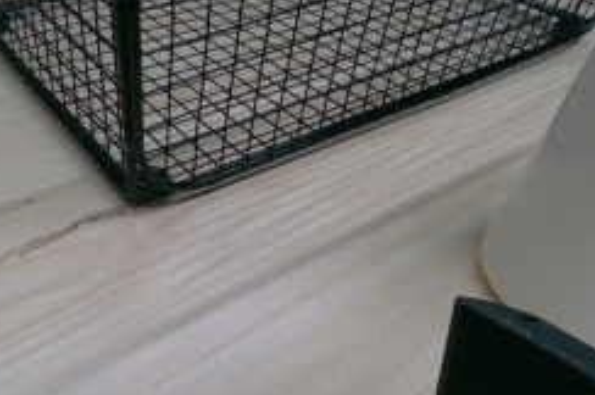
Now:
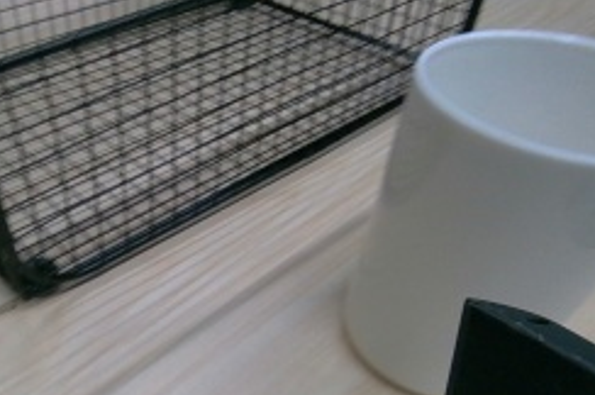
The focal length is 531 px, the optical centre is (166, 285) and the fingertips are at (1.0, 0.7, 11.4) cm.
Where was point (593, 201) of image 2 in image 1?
out of view
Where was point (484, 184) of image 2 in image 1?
out of view
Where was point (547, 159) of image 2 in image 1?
out of view
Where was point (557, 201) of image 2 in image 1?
out of view
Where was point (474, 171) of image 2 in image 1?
out of view
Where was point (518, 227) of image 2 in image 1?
out of view
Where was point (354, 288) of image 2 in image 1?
[492, 232]
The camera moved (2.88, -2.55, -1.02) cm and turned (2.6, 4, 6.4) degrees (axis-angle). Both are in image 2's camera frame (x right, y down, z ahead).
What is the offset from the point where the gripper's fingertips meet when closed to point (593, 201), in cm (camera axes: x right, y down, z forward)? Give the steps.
In image 1: out of view, so can't triangulate
Estimated depth ≈ 11.6 cm
Right of the camera ≈ 9.5 cm
Down from the camera ≈ -1.9 cm
From the fingertips = (right, down, depth) − fingertips = (9.5, -1.9, 11.6) − (1.0, 0.7, 11.4) = (8.5, -2.6, 0.2) cm
Between the fingers? no
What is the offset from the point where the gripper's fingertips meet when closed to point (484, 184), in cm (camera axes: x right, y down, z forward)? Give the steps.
In image 1: out of view, so can't triangulate
Estimated depth ≈ 12.6 cm
Right of the camera = (x − centre x) × depth ÷ focal length = (484 − 166) × 12.6 ÷ 531 = 7.5 cm
Down from the camera = (y − centre y) × depth ÷ focal length = (184 − 285) × 12.6 ÷ 531 = -2.4 cm
From the fingertips = (right, down, depth) − fingertips = (7.5, -2.4, 12.6) − (1.0, 0.7, 11.4) = (6.5, -3.1, 1.2) cm
Between the fingers? no
